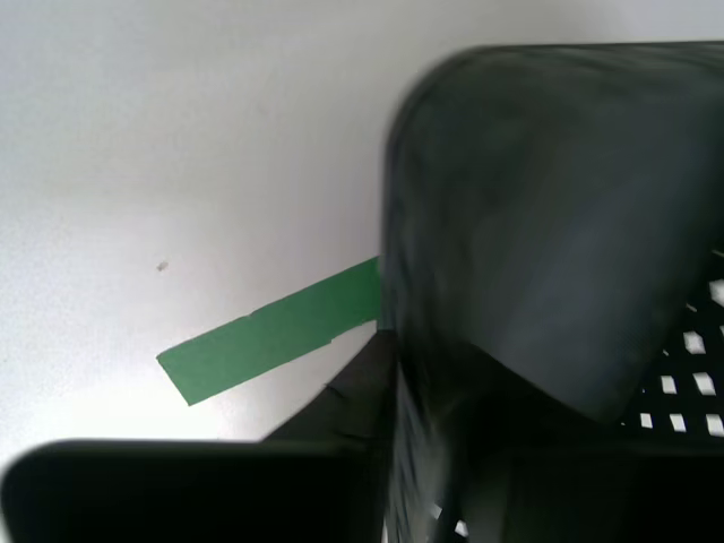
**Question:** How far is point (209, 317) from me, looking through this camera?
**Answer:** The depth is 166 millimetres.

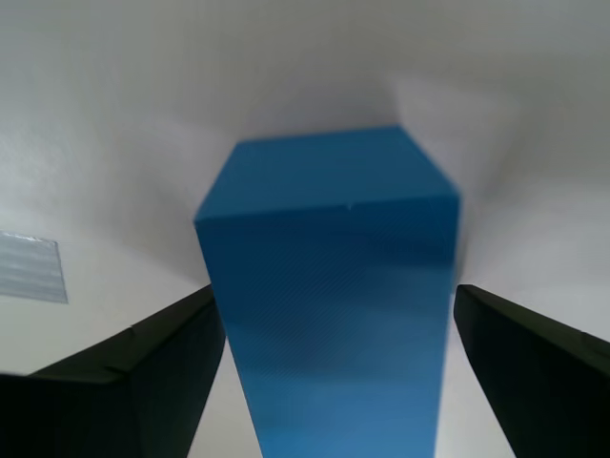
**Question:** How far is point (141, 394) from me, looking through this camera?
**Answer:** The depth is 61 millimetres.

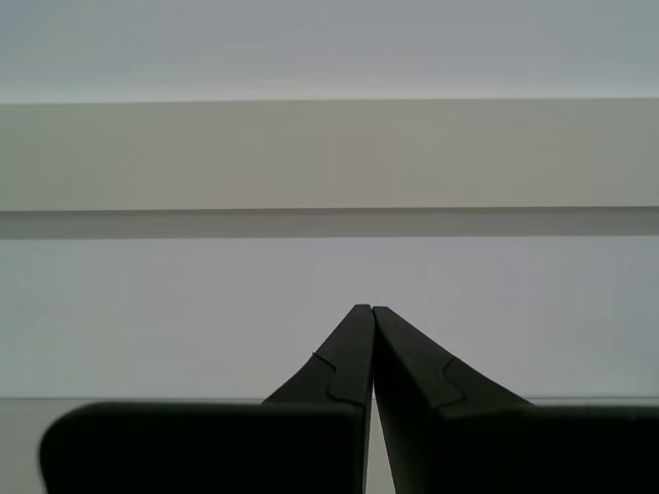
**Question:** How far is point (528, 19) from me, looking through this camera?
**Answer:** The depth is 339 millimetres.

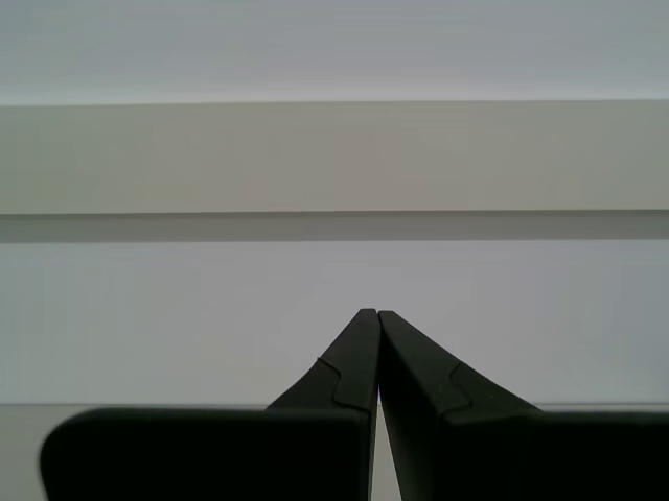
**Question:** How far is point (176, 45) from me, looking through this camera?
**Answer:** The depth is 341 millimetres.

